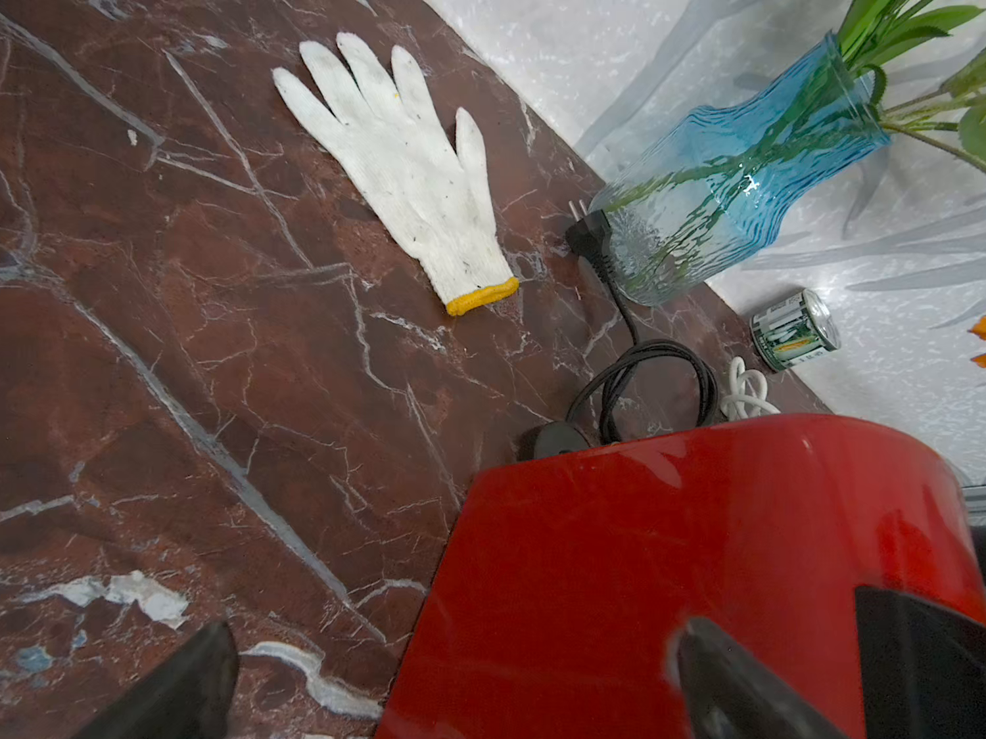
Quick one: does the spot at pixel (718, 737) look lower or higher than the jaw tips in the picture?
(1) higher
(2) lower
2
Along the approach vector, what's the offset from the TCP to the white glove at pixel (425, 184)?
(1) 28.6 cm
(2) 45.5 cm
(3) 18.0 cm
1
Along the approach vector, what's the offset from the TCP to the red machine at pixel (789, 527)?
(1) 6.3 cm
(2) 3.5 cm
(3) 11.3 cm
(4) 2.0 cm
2
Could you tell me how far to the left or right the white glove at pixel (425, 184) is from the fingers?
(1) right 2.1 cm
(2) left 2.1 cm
2
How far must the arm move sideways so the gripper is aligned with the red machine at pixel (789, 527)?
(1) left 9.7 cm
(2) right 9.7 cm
2
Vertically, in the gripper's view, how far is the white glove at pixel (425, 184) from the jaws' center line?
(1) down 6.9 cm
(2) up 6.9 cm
2
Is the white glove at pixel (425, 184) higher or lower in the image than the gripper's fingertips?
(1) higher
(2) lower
1
